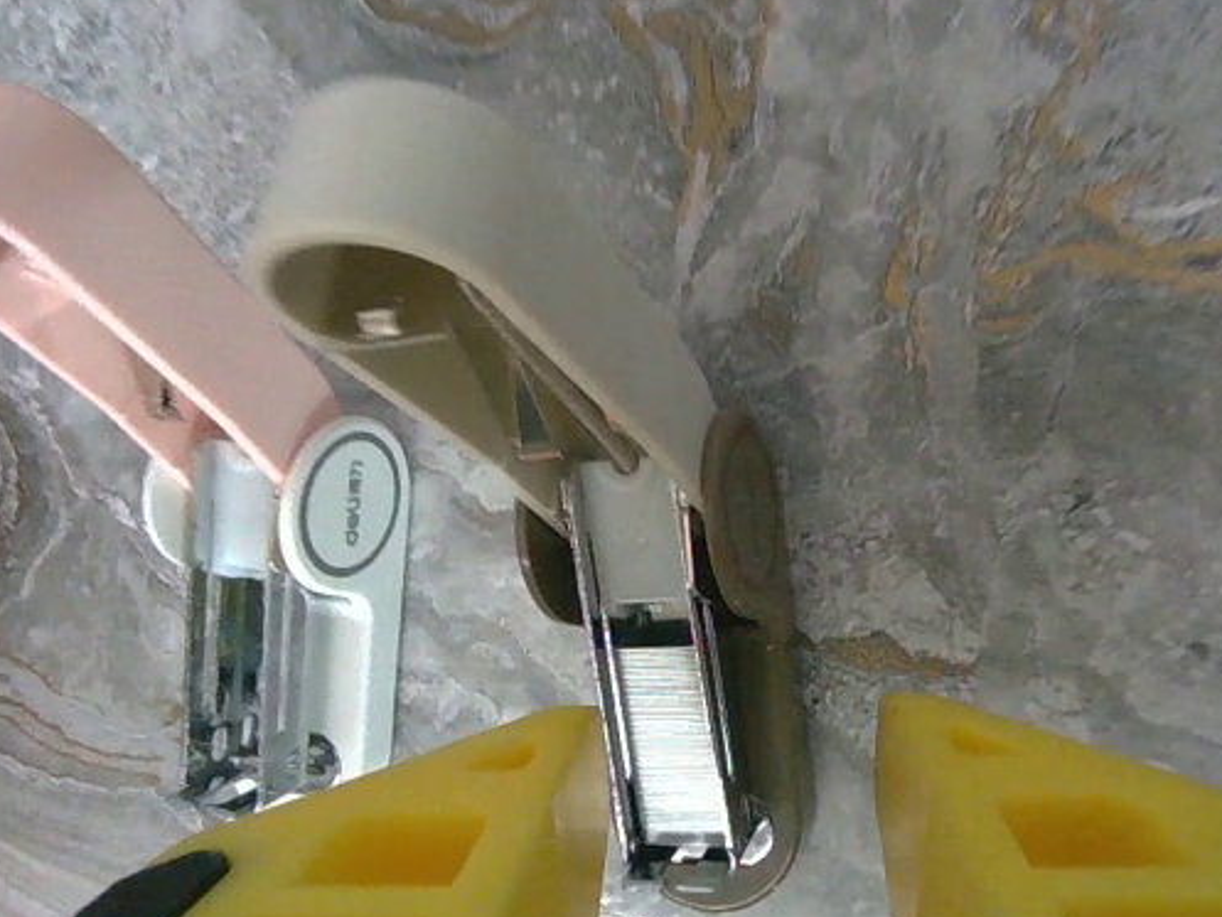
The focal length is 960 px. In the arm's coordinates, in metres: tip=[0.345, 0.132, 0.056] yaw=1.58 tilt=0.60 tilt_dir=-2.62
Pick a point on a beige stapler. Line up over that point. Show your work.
Beige stapler: pixel (485, 261)
Going straight down, the gripper lands at: (834, 661)
Error right in the picture ≈ -0.010 m
Error up in the picture ≈ 0.043 m
Picture right, in the arm's axes = (cos(yaw), sin(yaw)) = (cos(1.58), sin(1.58)) = (-0.009, 1.000)
Picture up, in the arm's axes = (-sin(yaw), cos(yaw)) = (-1.000, -0.009)
Move = error right * picture right + error up * picture up = -0.010 * (-0.009, 1.000) + 0.043 * (-1.000, -0.009) = (-0.043, -0.010) m
Goal = tip + move = (0.345, 0.132) + (-0.043, -0.010) = (0.302, 0.122) m
Distance to move = sqrt((-0.043)^2 + (-0.010)^2) = 0.044 m
Lined up before the move (within 0.02 m)? 0.044 >= 0.02, so no
